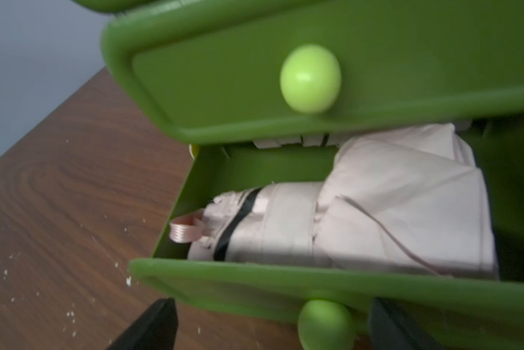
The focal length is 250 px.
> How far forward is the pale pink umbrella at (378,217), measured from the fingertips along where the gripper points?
Around 0.9 inches to go.
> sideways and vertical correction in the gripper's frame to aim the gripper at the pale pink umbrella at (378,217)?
Aligning the claw with the pale pink umbrella at (378,217) in the tool frame takes 2.0 inches to the right and 0.9 inches up.
